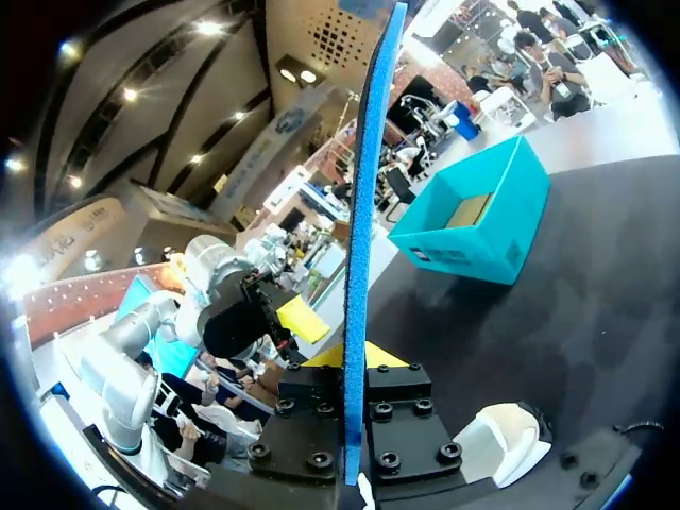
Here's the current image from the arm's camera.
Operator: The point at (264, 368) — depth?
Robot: about 1.68 meters
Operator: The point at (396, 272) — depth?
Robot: about 0.78 meters
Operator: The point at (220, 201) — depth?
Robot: about 5.84 meters
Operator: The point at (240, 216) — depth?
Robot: about 6.05 meters
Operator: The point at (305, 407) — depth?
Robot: about 0.06 meters
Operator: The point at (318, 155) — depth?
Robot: about 6.04 meters
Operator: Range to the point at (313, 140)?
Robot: about 5.89 meters
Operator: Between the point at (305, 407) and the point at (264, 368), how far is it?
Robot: about 2.00 meters
